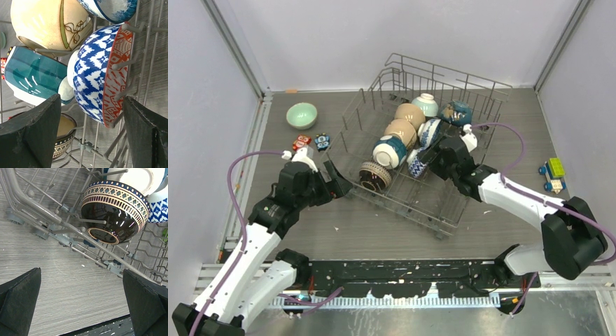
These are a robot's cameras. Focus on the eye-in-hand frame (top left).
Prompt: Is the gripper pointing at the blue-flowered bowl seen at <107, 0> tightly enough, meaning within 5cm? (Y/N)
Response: Y.

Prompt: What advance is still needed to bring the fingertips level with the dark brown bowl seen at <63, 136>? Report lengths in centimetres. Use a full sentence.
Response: The gripper's remaining advance to be level with the dark brown bowl seen at <63, 136> is 0.8cm.

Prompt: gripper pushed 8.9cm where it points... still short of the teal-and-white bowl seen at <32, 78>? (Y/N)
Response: N.

